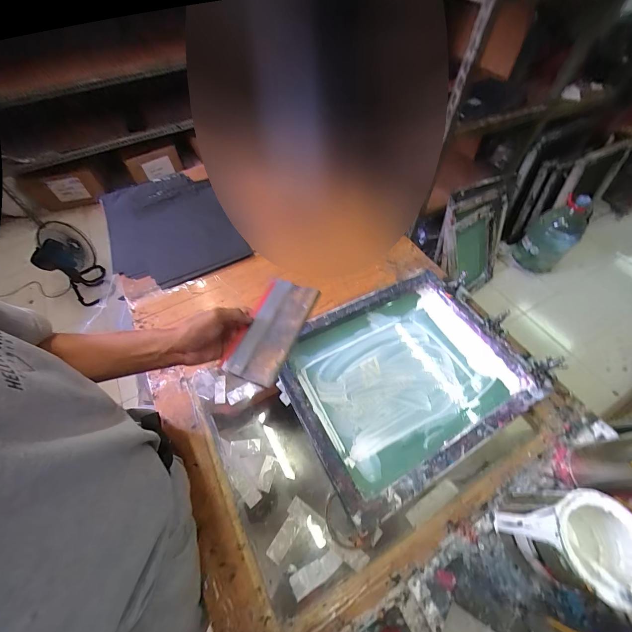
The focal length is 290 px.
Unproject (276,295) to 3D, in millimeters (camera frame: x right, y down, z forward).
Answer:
(-67, -35, 478)

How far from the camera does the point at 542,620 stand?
0.389 m

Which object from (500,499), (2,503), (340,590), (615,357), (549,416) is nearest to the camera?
(2,503)

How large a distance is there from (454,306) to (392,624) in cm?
57.3

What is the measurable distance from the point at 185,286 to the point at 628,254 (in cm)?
271.1

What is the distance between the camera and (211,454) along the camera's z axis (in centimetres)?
53.3

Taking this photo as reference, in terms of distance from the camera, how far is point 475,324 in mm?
642

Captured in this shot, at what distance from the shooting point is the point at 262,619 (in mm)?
418

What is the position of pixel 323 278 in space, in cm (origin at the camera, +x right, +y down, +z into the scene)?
(1.9, -10.2, 77.6)

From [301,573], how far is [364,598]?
0.322ft

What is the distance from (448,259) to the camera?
1501 millimetres

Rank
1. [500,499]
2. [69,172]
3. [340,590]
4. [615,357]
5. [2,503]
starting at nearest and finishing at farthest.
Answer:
[2,503] → [340,590] → [500,499] → [615,357] → [69,172]

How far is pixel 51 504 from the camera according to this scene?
8.28 inches

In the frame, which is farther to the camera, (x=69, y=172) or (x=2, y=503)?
(x=69, y=172)

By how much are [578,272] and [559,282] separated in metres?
0.159

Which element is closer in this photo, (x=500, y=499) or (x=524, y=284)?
(x=500, y=499)

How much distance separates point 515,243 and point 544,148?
0.601 metres

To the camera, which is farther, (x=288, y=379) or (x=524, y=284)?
(x=524, y=284)

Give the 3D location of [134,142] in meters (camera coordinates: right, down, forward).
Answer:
(-1.063, -1.018, 1.665)

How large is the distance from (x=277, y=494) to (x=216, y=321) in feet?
1.080

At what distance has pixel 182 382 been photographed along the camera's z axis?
60.4 cm

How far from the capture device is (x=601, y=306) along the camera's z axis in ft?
5.224

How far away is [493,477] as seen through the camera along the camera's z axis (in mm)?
508
